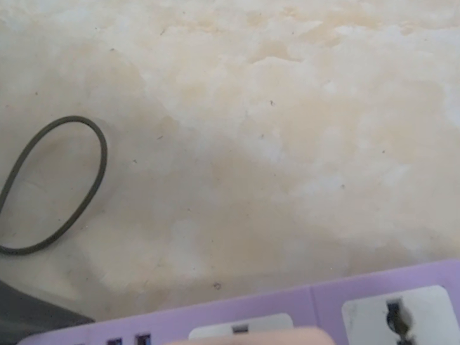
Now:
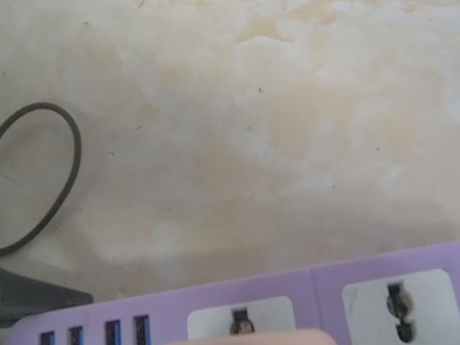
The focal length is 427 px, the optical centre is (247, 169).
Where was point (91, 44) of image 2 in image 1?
[116, 67]
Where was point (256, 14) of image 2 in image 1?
[267, 38]
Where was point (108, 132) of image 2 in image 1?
[132, 142]
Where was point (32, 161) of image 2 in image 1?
[60, 169]
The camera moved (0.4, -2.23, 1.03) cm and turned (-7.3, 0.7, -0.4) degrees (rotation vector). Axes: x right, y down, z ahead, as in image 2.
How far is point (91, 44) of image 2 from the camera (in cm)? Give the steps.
In image 1: (116, 67)
Lens distortion: small, but non-square pixels can throw off triangulation
Estimated depth ≈ 20.0 cm
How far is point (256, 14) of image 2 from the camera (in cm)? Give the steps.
In image 1: (267, 38)
Lens distortion: small, but non-square pixels can throw off triangulation
Estimated depth ≈ 19.7 cm
